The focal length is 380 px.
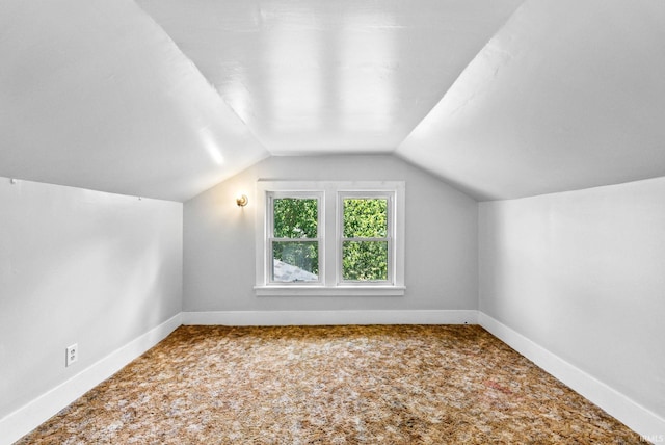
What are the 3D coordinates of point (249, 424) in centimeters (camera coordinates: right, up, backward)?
(-52, -128, -238)

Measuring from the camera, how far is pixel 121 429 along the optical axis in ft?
7.59

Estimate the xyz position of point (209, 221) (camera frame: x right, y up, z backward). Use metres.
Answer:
(-1.49, 0.01, -4.54)

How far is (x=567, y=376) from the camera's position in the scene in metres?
2.88

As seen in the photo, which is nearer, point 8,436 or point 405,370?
point 8,436

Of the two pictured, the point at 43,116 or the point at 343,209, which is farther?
the point at 343,209

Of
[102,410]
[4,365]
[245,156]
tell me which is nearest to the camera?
[4,365]

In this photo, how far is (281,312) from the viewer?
4.55m

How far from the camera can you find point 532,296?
11.3 ft

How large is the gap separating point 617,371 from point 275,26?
285 centimetres

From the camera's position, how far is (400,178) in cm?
457

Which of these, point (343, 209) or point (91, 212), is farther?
point (343, 209)

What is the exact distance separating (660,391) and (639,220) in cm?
97

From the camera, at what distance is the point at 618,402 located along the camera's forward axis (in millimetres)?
2385

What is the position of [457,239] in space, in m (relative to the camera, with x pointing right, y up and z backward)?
(1.52, -0.21, -4.56)

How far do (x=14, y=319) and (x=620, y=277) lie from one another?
3715 millimetres

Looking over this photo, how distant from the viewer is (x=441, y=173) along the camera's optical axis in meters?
4.19

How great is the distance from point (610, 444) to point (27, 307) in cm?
352

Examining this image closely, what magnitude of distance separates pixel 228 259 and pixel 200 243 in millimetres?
386

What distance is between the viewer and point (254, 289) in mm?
4531

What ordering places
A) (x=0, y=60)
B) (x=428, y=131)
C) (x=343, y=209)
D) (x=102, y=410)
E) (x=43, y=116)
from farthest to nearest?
(x=343, y=209) → (x=428, y=131) → (x=102, y=410) → (x=43, y=116) → (x=0, y=60)

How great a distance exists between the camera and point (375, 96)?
241cm

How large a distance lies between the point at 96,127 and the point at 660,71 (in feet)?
8.31
